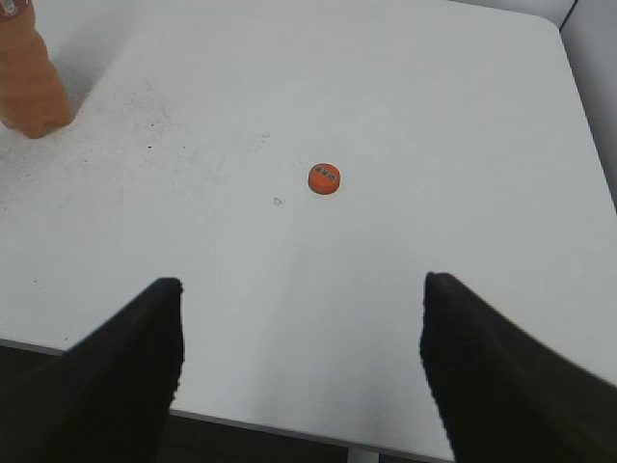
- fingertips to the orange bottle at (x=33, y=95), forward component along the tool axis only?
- 0.308 metres.
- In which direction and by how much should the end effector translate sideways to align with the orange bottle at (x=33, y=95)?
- Left by 0.221 metres.
